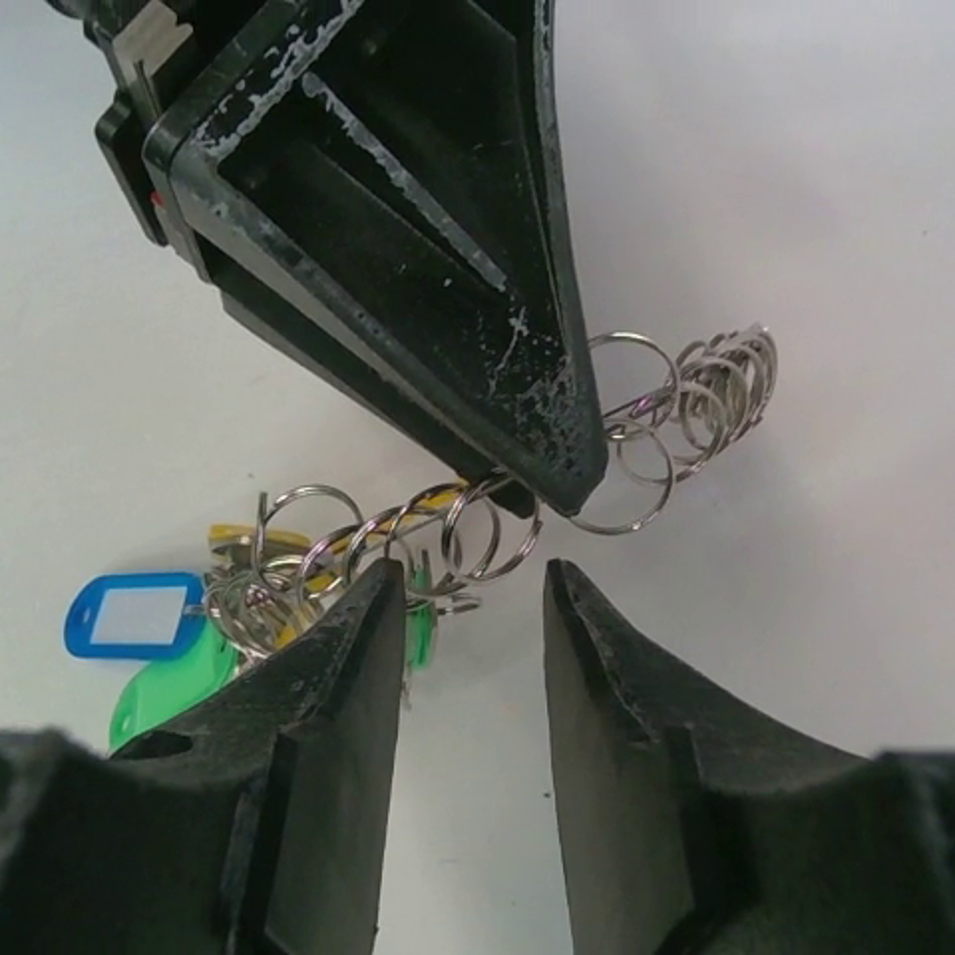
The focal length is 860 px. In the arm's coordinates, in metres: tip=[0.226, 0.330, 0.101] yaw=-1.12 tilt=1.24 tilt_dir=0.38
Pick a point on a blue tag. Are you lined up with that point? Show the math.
Blue tag: at (132, 617)
Spot straight below the gripper: (397, 654)
Offset right in the image ≈ -0.071 m
Offset up in the image ≈ 0.007 m
Image right, in the arm's axes = (cos(yaw), sin(yaw)) = (cos(-1.12), sin(-1.12)) = (0.436, -0.900)
Image up, in the arm's axes = (-sin(yaw), cos(yaw)) = (0.900, 0.436)
Move = offset right × image right + offset up × image up = -0.071 × (0.436, -0.900) + 0.007 × (0.900, 0.436) = (-0.025, 0.067) m
Target = tip + move = (0.226, 0.330) + (-0.025, 0.067) = (0.201, 0.397) m
Distance to move = √((-0.025)² + 0.067²) = 0.072 m
Lined up (within 0.02 m)? 0.072 ≥ 0.02, so no
